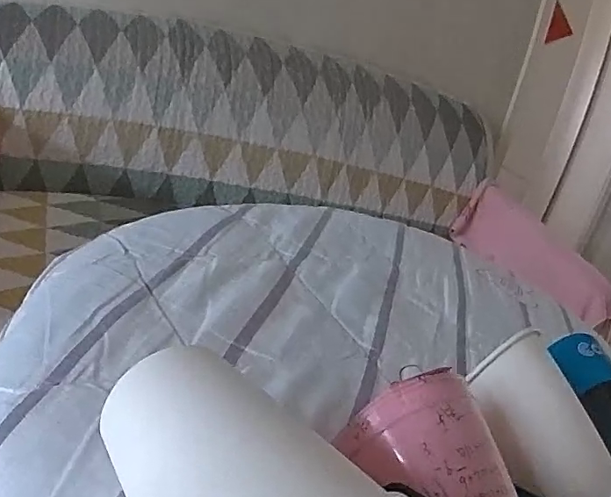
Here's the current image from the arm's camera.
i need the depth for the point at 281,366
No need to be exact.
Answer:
I'd say 26 cm.
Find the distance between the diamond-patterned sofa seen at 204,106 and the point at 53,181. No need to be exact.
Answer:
The distance is about 39 cm.
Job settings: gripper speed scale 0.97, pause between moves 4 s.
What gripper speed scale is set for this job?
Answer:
0.97
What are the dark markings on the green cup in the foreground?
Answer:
The cup with dark markings is pink, not green, and the marks look like handwriting or small drawings.
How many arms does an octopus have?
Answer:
An octopus has eight arms.
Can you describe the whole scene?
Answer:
A rounded table with a pale striped cover stands in front of a sofa with a diamond pattern. A pink cup with dark markings and some smooth white objects are in the foreground. Something pink lies near the right end of the sofa.
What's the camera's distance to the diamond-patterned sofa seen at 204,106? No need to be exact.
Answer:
124 cm from the camera.
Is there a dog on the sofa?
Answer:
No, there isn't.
